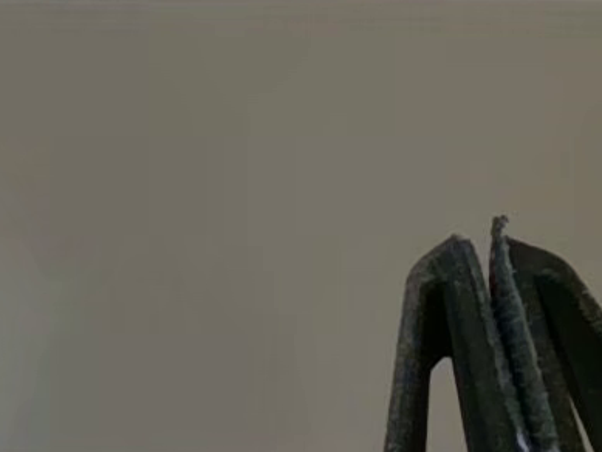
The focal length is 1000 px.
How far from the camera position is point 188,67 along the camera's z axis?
0.868 ft

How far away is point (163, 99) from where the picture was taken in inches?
10.78

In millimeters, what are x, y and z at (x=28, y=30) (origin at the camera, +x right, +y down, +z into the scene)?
(-69, -49, 263)

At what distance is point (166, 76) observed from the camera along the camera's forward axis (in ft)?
0.880

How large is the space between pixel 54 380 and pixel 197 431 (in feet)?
0.202

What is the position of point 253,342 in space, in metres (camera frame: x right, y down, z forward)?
(-0.017, 0.042, 0.358)

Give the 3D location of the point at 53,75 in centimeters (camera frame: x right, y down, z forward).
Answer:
(-6.5, -3.9, 27.2)

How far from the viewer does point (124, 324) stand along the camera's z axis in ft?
1.175

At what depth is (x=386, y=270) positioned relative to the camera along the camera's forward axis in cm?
31.7

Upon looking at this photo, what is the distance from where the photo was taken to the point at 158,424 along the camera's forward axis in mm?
412

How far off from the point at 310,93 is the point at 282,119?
0.041 ft

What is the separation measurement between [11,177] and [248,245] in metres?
0.074

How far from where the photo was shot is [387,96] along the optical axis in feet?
0.863

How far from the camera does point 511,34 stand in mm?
244

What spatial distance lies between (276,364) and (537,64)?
164 millimetres

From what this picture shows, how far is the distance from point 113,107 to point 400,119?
0.078 m

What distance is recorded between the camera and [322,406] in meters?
0.385

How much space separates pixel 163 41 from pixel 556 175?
112mm
